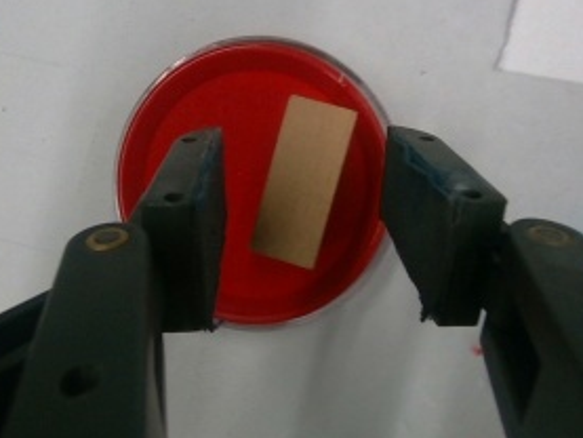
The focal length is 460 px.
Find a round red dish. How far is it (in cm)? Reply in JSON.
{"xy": [226, 89], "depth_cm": 12.5}
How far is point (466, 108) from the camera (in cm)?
12.9
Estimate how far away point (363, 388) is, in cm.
13.6
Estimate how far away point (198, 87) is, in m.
0.13
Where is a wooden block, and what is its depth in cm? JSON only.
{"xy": [318, 123], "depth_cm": 9.8}
